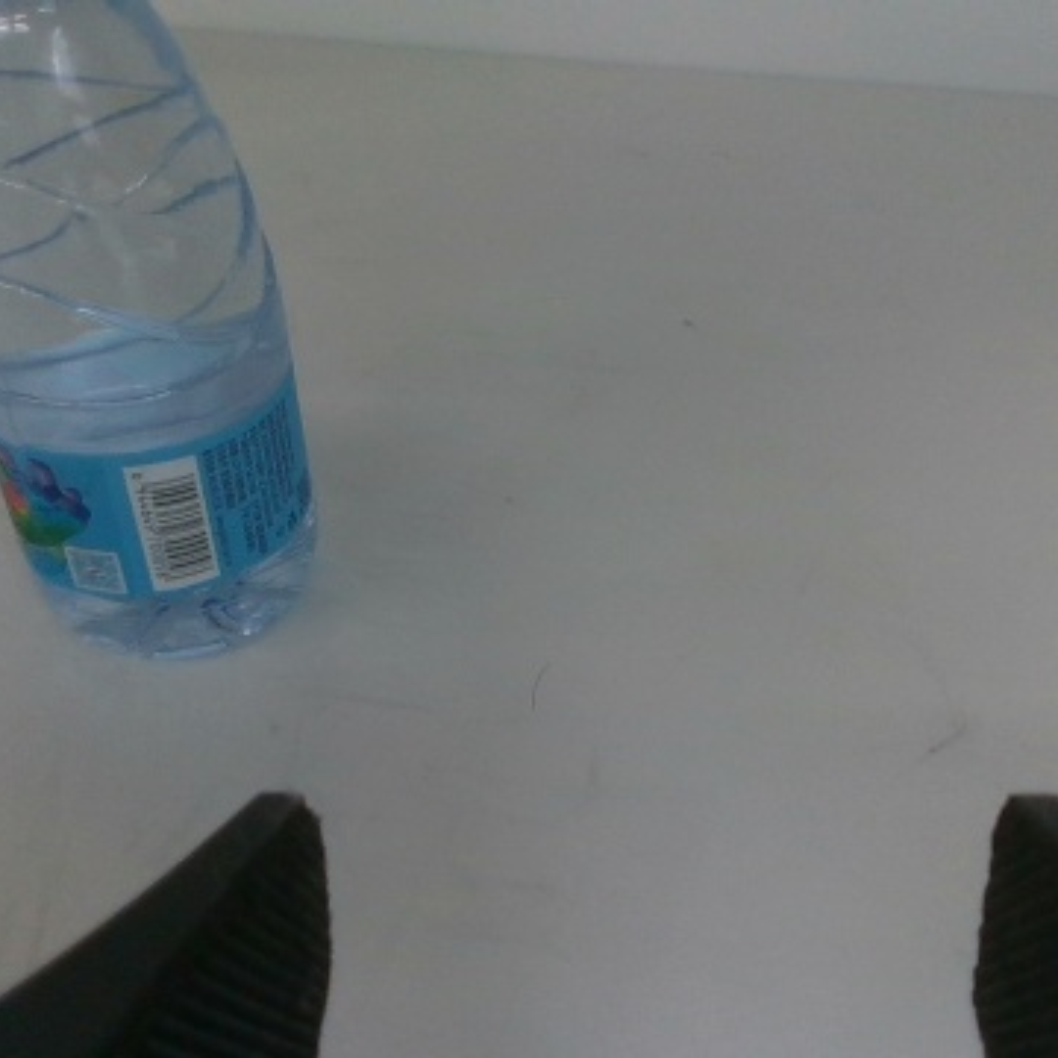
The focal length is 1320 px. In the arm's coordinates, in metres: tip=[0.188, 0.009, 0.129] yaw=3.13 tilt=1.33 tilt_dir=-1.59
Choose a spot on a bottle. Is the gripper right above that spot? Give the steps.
Bottle: pixel (124, 351)
Where the gripper would land: below the image
Error right in the image ≈ -0.093 m
Error up in the image ≈ 0.142 m
Image right, in the arm's axes = (cos(yaw), sin(yaw)) = (cos(3.13), sin(3.13)) = (-1.000, 0.012)
Image up, in the arm's axes = (-sin(yaw), cos(yaw)) = (-0.012, -1.000)
Move = error right × image right + error up × image up = -0.093 × (-1.000, 0.012) + 0.142 × (-0.012, -1.000) = (0.091, -0.143) m
Goal = tip + move = (0.188, 0.009) + (0.091, -0.143) = (0.279, -0.134) m
Length of the move = √(0.091² + (-0.143)²) = 0.169 m
Lined up (within 0.02 m)? 0.169 ≥ 0.02, so no
